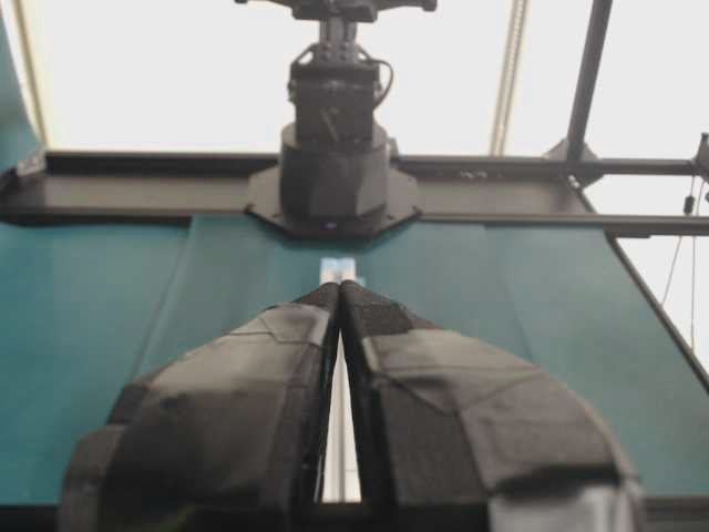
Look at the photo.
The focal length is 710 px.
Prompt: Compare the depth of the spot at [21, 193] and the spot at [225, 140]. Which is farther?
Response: the spot at [225, 140]

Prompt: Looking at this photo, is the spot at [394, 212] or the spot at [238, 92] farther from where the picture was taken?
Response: the spot at [238, 92]

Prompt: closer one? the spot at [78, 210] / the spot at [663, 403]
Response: the spot at [663, 403]

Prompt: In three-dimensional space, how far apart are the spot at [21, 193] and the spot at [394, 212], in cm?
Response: around 44.7 cm

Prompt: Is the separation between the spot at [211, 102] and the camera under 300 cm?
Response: yes

